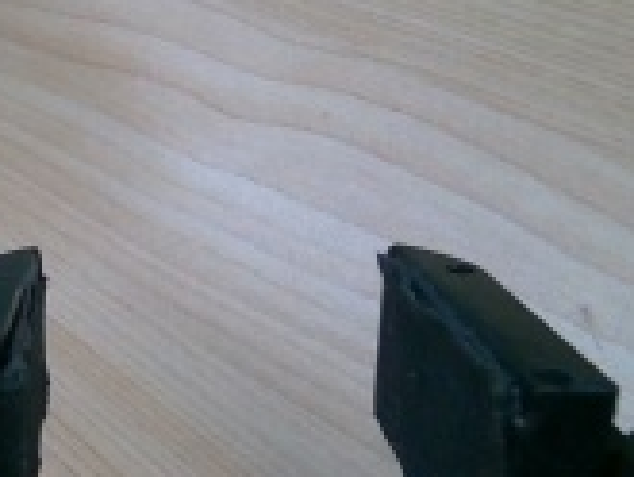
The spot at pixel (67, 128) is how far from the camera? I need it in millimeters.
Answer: Approx. 221 mm
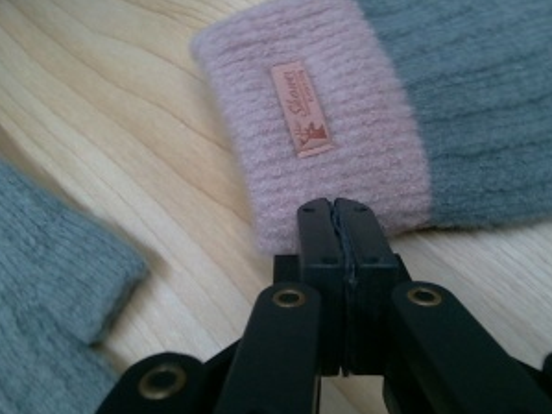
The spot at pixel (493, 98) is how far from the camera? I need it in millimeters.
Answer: Approx. 115 mm
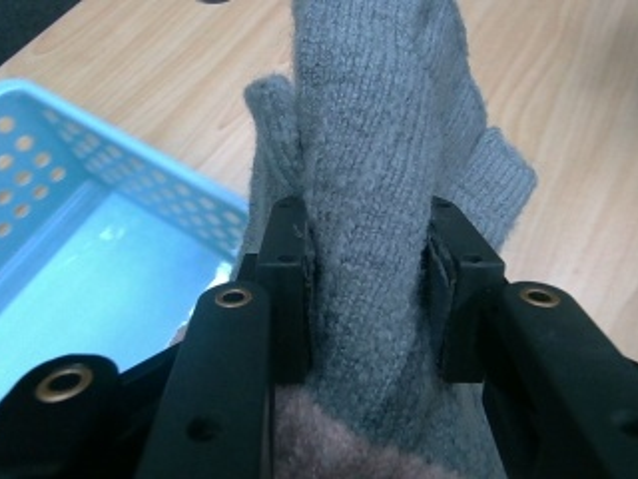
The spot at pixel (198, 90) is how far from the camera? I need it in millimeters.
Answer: Approx. 333 mm
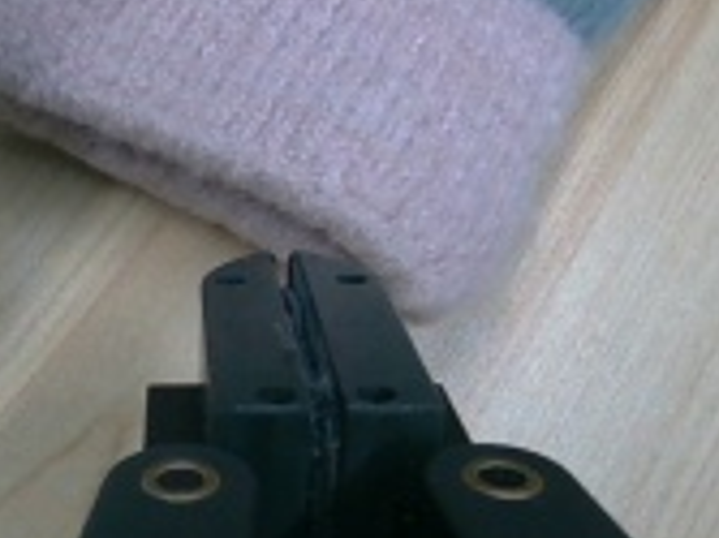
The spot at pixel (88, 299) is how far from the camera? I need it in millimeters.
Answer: Approx. 123 mm
